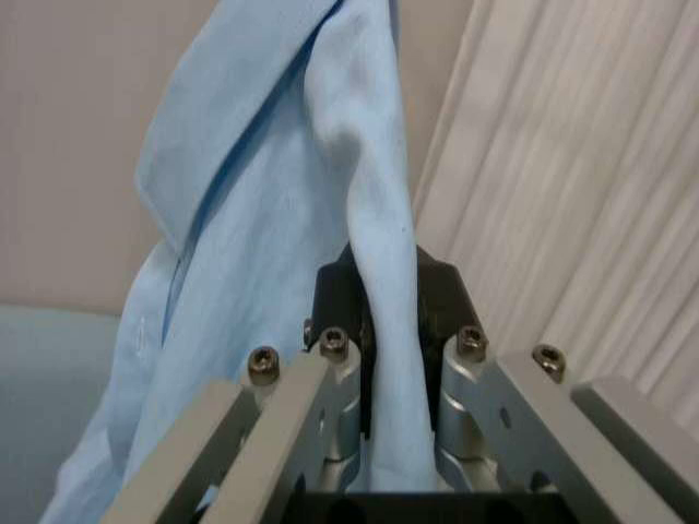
Checking: how far is the point at x=350, y=276 from my camera right now? Answer in inches.
4.7 inches
Depth to the point at x=99, y=332, please. Answer in inches.
22.6 inches
The point at x=350, y=276 and the point at x=146, y=48: distance? Answer in inches.
19.5 inches
How far into the scene is the point at x=104, y=75, counting from the camera? Answer in inches.
18.2 inches
Depth reading at the point at x=48, y=442? Answer in inches.
20.9 inches
How much distance separates the camera from the point at x=76, y=91? Answer in inches.
17.9 inches
From the point at x=104, y=75, how far is the point at x=128, y=67? Answer in inches.
1.2 inches
